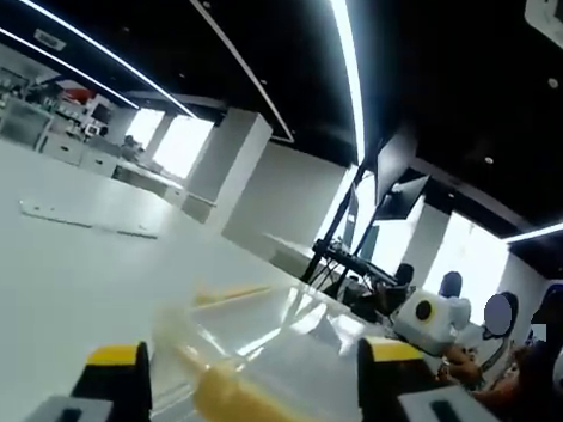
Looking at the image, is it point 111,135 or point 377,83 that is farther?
point 111,135

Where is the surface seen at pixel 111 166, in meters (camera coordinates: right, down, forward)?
(-1.646, -0.468, 2.053)

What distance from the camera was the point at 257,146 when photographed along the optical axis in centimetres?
494.6

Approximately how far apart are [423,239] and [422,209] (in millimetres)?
607

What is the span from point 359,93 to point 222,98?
311.3 centimetres

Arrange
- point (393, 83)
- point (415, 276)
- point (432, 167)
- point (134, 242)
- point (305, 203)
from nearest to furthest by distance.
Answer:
point (134, 242)
point (393, 83)
point (432, 167)
point (415, 276)
point (305, 203)

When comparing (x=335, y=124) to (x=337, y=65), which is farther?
(x=335, y=124)

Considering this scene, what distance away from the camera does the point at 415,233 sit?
15.079ft

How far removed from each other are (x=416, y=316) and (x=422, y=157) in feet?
13.920

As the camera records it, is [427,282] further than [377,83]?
Yes

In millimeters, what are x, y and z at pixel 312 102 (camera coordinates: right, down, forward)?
(521, -1712, 3717)

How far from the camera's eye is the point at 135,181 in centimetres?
303.5

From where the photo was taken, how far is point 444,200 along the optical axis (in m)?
4.515

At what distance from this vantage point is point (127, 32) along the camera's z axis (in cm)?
279.0

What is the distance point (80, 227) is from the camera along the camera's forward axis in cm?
30.1

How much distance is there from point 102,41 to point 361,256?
5425mm

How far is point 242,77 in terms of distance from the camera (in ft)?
12.010

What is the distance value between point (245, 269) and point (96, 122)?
5.447 metres

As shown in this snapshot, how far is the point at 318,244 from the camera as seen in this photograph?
1047mm

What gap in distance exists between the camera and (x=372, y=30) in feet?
6.153

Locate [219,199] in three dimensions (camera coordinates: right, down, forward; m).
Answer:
(-1.126, -0.224, 4.506)

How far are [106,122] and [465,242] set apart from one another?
25.800 feet

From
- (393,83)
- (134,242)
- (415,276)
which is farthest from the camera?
(415,276)
